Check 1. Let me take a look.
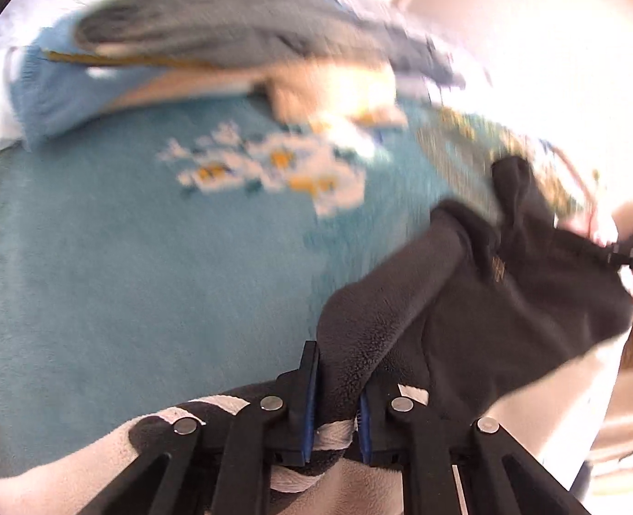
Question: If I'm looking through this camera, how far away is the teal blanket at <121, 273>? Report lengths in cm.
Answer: 20.3

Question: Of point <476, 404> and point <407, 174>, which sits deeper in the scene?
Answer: point <407, 174>

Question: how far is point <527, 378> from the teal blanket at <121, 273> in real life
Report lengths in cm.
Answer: 37.2

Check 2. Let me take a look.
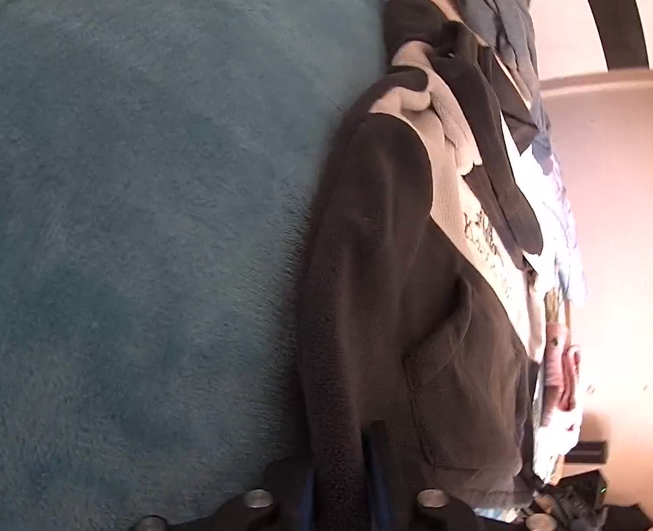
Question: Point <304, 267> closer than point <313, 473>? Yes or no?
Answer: No.

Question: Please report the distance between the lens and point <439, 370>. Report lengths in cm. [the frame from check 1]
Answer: 18.2

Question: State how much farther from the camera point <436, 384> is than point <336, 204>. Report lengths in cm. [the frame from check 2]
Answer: 2.3

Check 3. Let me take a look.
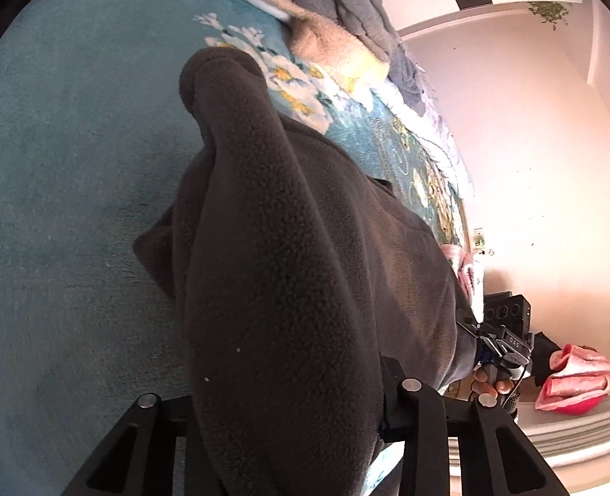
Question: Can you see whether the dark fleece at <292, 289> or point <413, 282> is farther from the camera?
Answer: point <413, 282>

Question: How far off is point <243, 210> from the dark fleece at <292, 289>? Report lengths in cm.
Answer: 2.3

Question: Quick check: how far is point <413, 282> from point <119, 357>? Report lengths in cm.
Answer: 22.4

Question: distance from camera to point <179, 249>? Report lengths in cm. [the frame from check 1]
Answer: 23.0

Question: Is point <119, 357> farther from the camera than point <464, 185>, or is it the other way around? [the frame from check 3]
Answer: point <464, 185>

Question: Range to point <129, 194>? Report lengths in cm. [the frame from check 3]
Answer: 11.6

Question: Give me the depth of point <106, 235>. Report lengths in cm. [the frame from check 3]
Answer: 10.3

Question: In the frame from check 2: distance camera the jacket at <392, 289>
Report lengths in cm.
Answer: 14.8

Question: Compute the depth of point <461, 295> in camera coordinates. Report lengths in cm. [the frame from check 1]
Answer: 21.6

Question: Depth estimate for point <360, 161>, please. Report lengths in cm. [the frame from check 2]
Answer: 14.9

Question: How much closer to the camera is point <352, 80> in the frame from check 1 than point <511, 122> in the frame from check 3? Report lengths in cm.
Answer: 128.7

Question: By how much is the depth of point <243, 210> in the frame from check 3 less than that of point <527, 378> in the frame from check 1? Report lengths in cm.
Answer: 11.9

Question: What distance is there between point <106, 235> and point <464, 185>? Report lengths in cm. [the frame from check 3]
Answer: 116.1

